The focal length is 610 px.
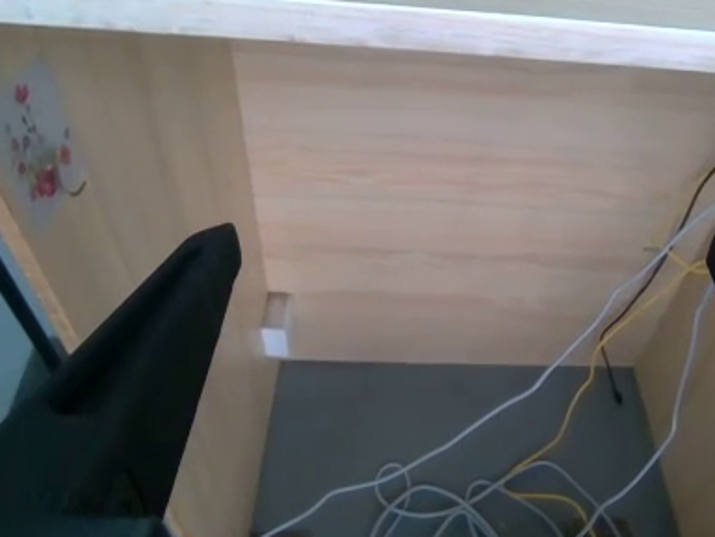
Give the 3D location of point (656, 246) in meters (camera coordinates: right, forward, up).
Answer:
(0.496, 0.987, 0.036)

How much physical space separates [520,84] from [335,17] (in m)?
0.631

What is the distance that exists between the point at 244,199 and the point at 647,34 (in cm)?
72.4

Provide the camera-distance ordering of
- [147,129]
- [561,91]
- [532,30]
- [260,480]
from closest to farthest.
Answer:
[532,30] < [147,129] < [561,91] < [260,480]

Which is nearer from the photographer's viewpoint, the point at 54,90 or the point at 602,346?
the point at 54,90

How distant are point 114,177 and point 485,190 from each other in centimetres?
59.2

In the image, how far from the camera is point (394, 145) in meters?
0.881

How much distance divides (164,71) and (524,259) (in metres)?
0.661

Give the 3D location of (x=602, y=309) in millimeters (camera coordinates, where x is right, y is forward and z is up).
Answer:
(452, 1108, -76)

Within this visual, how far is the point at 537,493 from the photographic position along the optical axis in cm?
107.7

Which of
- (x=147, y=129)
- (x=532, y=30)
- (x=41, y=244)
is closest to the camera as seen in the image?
(x=532, y=30)

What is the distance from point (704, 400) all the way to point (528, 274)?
353mm

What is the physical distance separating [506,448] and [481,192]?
0.494 m

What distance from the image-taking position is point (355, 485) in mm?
1097

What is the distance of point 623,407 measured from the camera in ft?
3.829

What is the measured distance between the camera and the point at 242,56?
804mm

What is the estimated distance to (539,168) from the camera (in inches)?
35.14

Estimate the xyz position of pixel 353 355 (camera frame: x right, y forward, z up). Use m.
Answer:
(0.000, 1.243, -0.172)

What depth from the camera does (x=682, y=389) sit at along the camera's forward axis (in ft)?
3.403

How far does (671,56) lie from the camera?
0.758 ft

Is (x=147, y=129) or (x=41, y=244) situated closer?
(x=41, y=244)

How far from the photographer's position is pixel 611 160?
0.875 m

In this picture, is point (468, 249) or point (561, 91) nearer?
point (561, 91)
